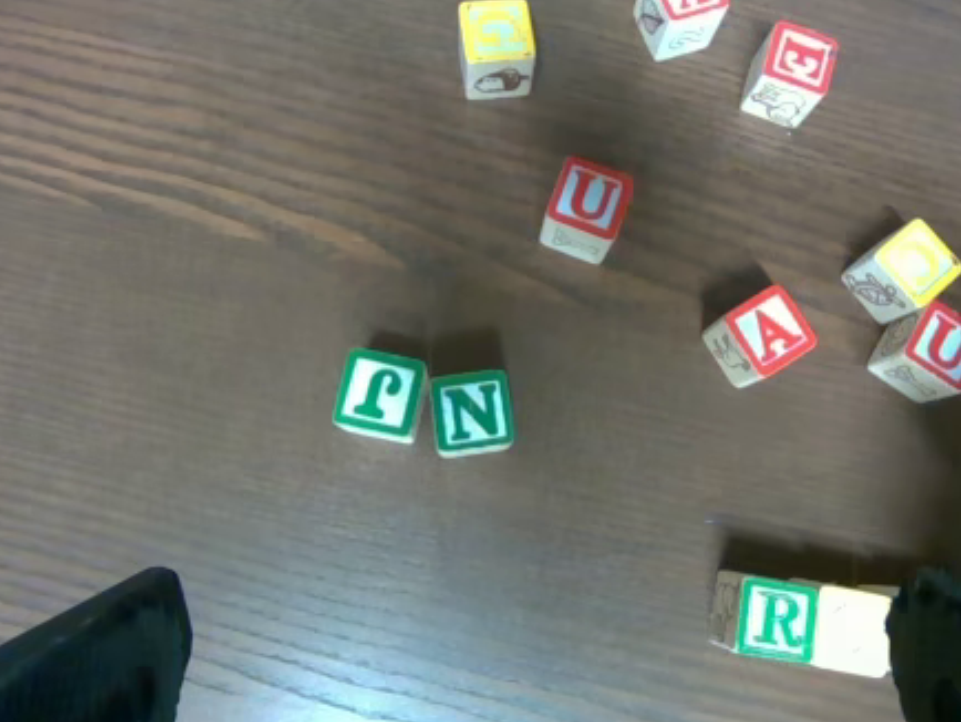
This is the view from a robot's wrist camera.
Input: Which way does the green-edged cube seen at x=765, y=610 slide in the picture if it's pulled away from the green-faced cube seen at x=381, y=382, left or right?
Output: Right
Input: Would nudging the green-edged cube seen at x=765, y=610 a little to the right in the camera's view make the gap between the green-edged cube seen at x=765, y=610 and the gripper smaller or larger?
Output: Larger
